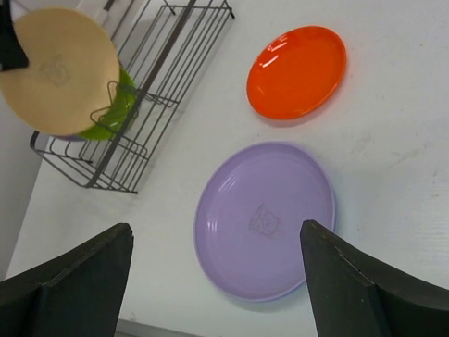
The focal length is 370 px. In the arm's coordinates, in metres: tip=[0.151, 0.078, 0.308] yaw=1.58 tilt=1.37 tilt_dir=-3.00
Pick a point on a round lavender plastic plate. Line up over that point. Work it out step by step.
Round lavender plastic plate: at (270, 187)
Where the gripper would land: (381, 306)
Offset right in the picture ≈ -0.108 m
Offset up in the picture ≈ 0.155 m
Picture right, in the arm's axes = (cos(yaw), sin(yaw)) = (cos(1.58), sin(1.58)) = (-0.009, 1.000)
Picture up, in the arm's axes = (-sin(yaw), cos(yaw)) = (-1.000, -0.009)
Move = offset right * picture right + offset up * picture up = -0.108 * (-0.009, 1.000) + 0.155 * (-1.000, -0.009) = (-0.154, -0.109) m
Goal = tip + move = (0.151, 0.078) + (-0.154, -0.109) = (-0.003, -0.031) m
Distance to move = sqrt((-0.154)^2 + (-0.109)^2) = 0.189 m
Lined up already (within 0.02 m)? 0.189 >= 0.02, so no
